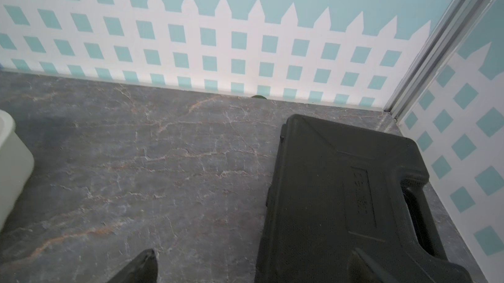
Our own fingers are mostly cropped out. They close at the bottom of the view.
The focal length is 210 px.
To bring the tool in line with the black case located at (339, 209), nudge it right.
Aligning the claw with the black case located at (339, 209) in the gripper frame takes 0.089 m right and 0.062 m down.
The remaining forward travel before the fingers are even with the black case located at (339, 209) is 0.106 m.
